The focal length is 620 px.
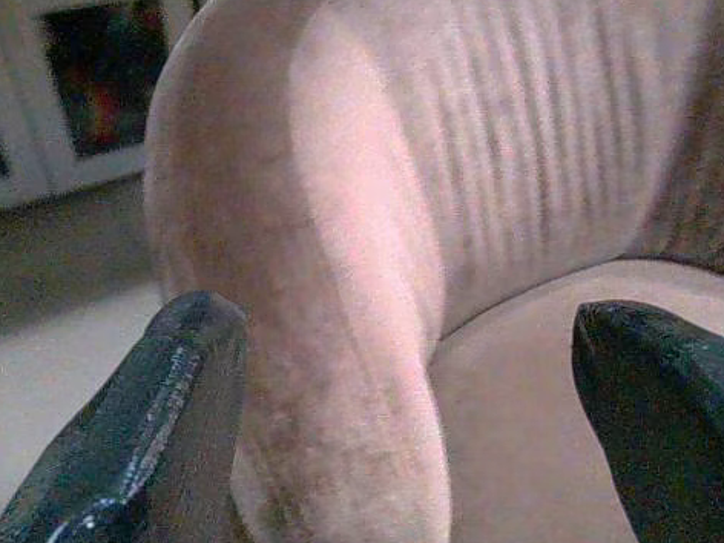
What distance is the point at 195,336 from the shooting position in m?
0.08

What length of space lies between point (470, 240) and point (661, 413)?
463 millimetres

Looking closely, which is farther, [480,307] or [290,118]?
[480,307]

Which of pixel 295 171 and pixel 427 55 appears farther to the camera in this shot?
pixel 427 55

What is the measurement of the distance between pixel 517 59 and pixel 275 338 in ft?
1.22

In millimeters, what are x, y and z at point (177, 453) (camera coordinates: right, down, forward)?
(-20, 19, 66)

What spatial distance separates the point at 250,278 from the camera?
31.3cm

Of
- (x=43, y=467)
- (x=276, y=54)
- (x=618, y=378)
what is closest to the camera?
(x=43, y=467)

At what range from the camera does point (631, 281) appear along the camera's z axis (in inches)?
26.99

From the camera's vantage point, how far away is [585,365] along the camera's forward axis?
0.10 meters

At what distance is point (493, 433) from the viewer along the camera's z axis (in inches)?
20.73

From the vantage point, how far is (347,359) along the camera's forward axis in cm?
31.0

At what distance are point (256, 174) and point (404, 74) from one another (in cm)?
18.0

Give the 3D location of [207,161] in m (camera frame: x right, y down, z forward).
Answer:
(-0.085, -0.060, 0.343)

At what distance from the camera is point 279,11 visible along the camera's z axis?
42.0cm

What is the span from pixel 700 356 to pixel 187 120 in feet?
1.08

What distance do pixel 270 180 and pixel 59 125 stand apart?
3.318 feet

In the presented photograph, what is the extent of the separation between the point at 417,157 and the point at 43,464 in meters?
0.43

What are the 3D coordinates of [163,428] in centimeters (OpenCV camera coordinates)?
(-2.1, 1.6, 6.5)

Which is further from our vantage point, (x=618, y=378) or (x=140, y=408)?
(x=618, y=378)

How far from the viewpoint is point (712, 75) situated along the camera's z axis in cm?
62.7

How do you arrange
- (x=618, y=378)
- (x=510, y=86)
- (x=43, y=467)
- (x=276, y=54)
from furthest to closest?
1. (x=510, y=86)
2. (x=276, y=54)
3. (x=618, y=378)
4. (x=43, y=467)

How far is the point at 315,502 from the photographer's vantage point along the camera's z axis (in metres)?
0.29
